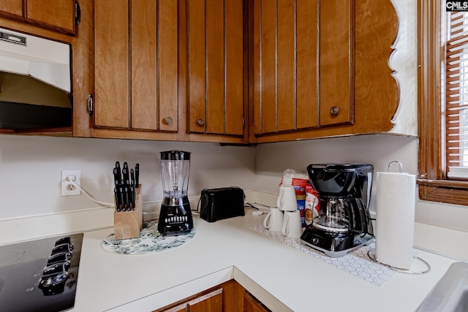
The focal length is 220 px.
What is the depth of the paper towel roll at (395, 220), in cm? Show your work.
Opposite edges: (397, 172), (394, 267)
Real size ≈ 30.6 cm
Size in the image = √((397 - 394)² + (267 - 172)²) = 95 px
Distance = focal length × real size / size in the image = 220 × 30.6 / 95 = 70.9 cm
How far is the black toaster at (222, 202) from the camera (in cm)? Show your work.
Opposite edges: (198, 203), (244, 203)
Real size ≈ 26.7 cm
Size in the image = 244 - 198 = 46 px
Distance = focal length × real size / size in the image = 220 × 26.7 / 46 = 127.7 cm
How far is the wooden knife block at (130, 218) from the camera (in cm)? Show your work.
Opposite edges: (135, 187), (135, 238)
Real size ≈ 22.0 cm
Size in the image = 238 - 187 = 51 px
Distance = focal length × real size / size in the image = 220 × 22.0 / 51 = 94.9 cm
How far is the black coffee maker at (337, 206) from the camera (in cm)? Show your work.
Opposite edges: (335, 163), (335, 257)
Real size ≈ 37.3 cm
Size in the image = 257 - 163 = 94 px
Distance = focal length × real size / size in the image = 220 × 37.3 / 94 = 87.3 cm
